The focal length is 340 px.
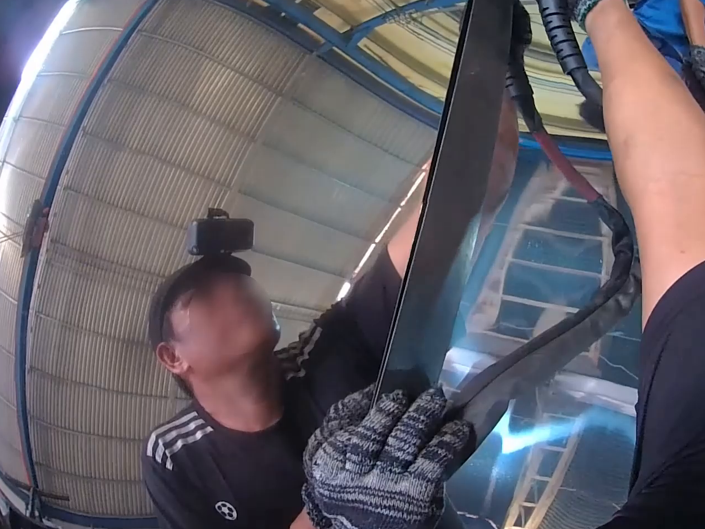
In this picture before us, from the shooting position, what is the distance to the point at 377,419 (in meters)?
0.24

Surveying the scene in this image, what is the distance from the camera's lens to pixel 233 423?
0.44 meters

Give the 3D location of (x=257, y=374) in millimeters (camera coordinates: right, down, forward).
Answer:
(-137, 156, 453)

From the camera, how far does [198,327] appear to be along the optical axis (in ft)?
1.33

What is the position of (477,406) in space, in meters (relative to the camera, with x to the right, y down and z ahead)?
(0.114, 0.137, 0.286)

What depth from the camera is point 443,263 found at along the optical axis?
0.27 metres

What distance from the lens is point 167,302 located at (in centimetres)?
39.7

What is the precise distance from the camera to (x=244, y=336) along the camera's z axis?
0.43m

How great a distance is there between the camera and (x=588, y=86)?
0.866 feet

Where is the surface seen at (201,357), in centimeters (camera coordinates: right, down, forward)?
(-20.4, 12.6, 41.3)

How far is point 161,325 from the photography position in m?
0.40

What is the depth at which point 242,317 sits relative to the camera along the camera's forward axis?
44.0cm
